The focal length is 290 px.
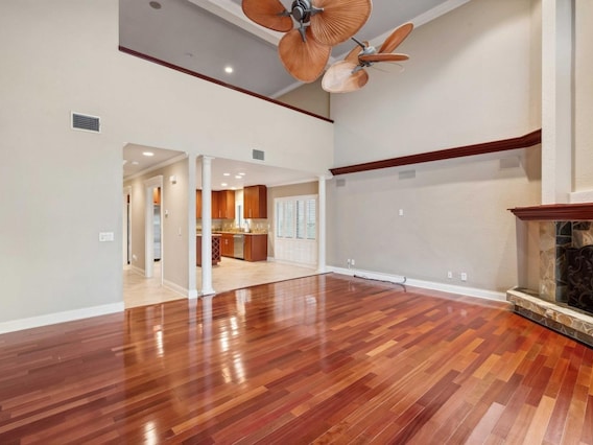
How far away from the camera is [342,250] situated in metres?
7.42

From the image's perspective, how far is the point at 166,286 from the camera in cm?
593

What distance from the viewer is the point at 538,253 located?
4.46m

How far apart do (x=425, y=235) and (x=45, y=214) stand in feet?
20.3

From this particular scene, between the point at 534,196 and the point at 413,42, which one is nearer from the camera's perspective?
the point at 534,196

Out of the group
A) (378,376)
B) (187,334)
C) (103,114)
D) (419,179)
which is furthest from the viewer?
(419,179)

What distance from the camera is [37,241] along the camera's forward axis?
374 centimetres

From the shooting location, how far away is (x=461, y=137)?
5325 millimetres

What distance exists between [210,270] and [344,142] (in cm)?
450

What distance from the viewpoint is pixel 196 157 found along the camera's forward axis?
526 cm

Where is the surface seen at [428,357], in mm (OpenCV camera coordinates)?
(1304, 1334, 2865)

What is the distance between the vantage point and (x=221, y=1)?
5.36 meters

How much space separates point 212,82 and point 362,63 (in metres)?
3.01

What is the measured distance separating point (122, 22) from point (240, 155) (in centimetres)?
358

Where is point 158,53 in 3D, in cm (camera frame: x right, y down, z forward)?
(-331, -404, 701)

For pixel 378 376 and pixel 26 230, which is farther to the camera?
pixel 26 230

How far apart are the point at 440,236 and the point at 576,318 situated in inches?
98.5

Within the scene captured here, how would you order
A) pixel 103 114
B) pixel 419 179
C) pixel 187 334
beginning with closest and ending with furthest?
pixel 187 334 < pixel 103 114 < pixel 419 179

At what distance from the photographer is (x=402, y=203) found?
617 centimetres

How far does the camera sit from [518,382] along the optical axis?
243 cm

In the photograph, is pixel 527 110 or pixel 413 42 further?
pixel 413 42

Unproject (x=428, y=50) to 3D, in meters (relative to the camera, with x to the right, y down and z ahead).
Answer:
(2.63, -3.42, 5.79)

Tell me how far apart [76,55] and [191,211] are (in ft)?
8.65
